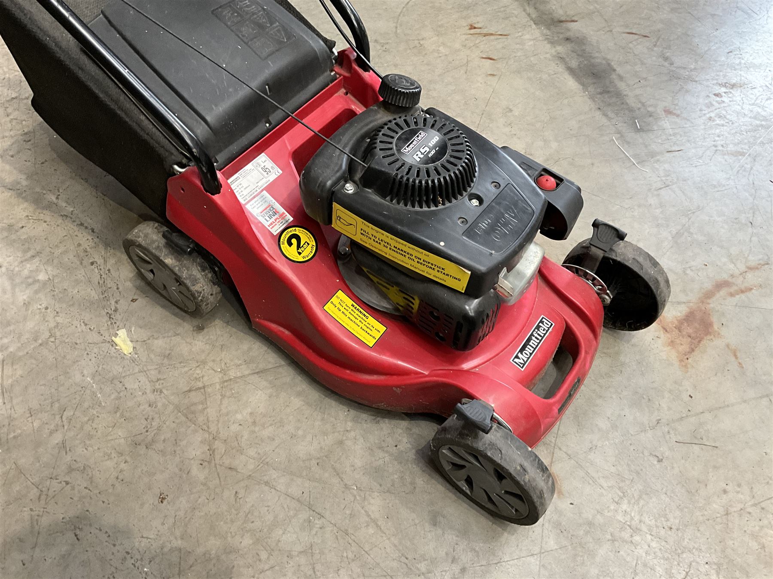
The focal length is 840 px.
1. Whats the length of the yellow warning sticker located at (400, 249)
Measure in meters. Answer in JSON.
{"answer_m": 0.169}
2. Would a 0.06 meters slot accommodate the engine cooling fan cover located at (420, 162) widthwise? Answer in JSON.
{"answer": false}
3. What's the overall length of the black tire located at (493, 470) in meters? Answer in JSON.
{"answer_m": 0.161}
